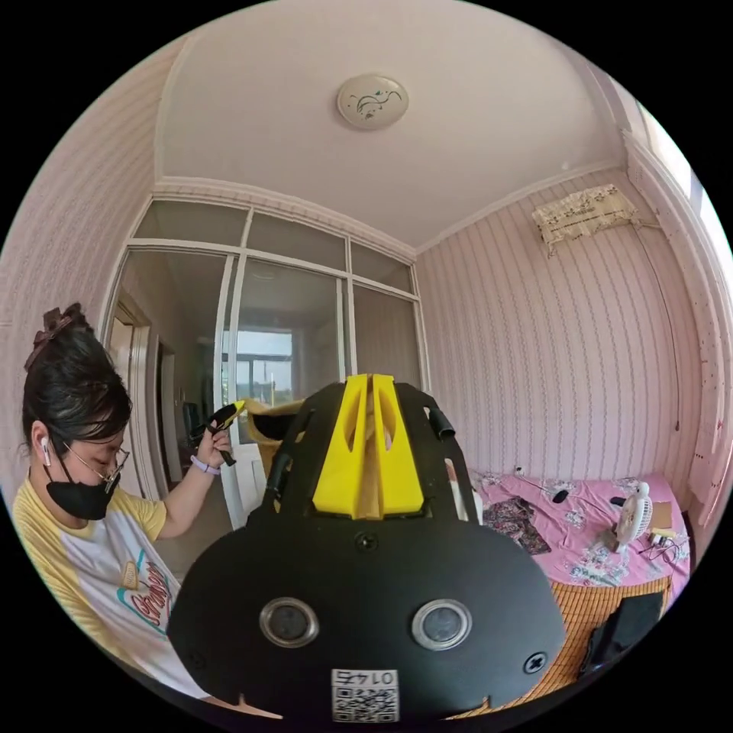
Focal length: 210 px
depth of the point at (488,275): 1.56 metres
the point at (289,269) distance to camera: 1.43 metres
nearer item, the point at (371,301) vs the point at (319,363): The point at (319,363)
